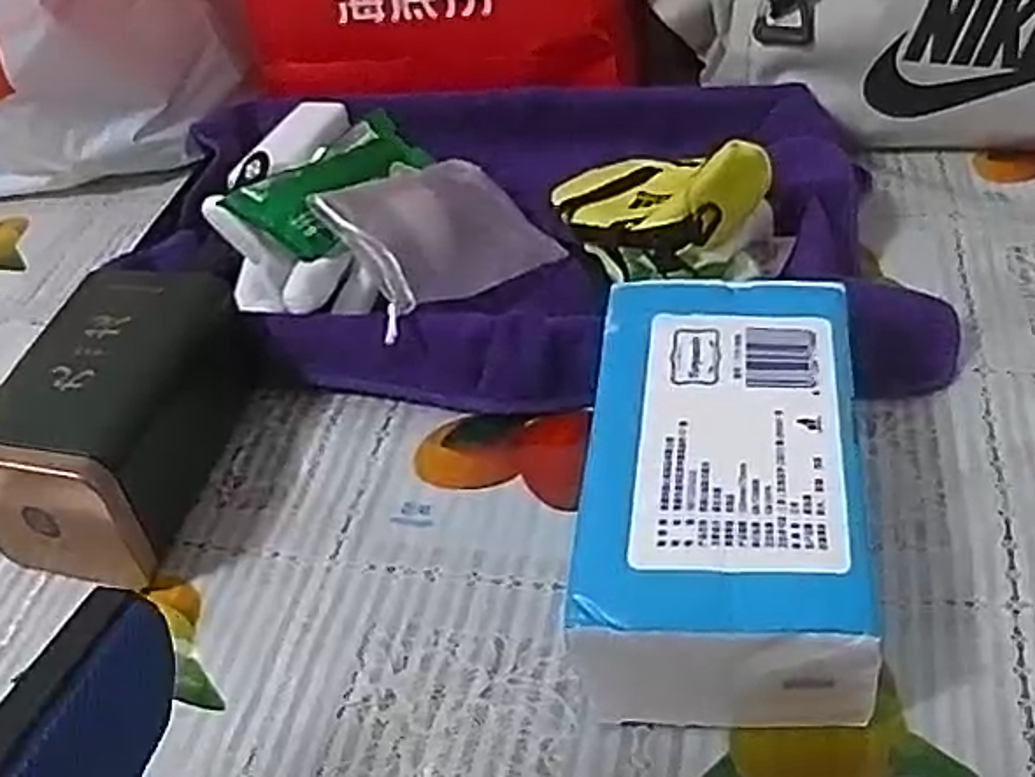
Operator: In this photo, which edge of the blue tissue pack at [734, 451] faces toward the grey drawstring pouch at [432, 230]: right or left?
Robot: left
Operator: If a grayscale depth render shows close things white and distant things black, which would be blacker, the grey drawstring pouch at [432, 230] or the blue tissue pack at [734, 451]?
Robot: the grey drawstring pouch
Operator: Should the operator aim the camera further right or left to push the blue tissue pack at [734, 451] out of the frame sooner?
Robot: left
Operator: Sorting items by how far they are from the camera, farthest first, does the blue tissue pack at [734, 451] come after the grey drawstring pouch at [432, 230]?
Robot: yes
